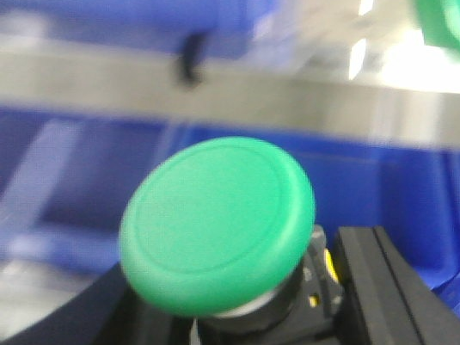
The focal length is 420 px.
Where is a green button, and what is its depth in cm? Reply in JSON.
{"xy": [217, 225], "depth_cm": 8.2}
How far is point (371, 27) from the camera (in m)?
0.344
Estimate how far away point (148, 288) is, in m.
0.075
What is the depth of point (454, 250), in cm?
61.1
